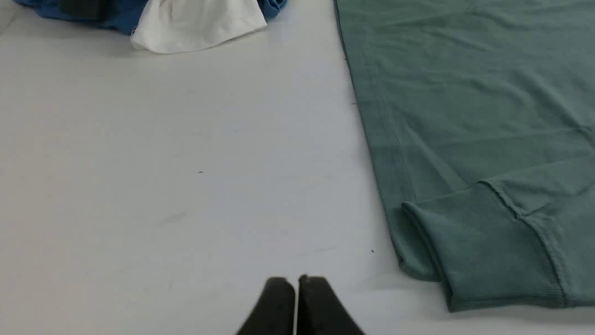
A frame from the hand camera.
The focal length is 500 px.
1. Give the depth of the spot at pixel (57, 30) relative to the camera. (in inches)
Approx. 23.9 in.
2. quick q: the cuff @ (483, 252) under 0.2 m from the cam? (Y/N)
N.
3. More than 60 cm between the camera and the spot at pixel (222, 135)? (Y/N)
N.
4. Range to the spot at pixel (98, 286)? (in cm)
Approx. 29.0 cm.
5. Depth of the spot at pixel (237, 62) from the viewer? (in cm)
Approx. 50.0 cm.
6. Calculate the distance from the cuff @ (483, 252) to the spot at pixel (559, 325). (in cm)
Approx. 5.0 cm.
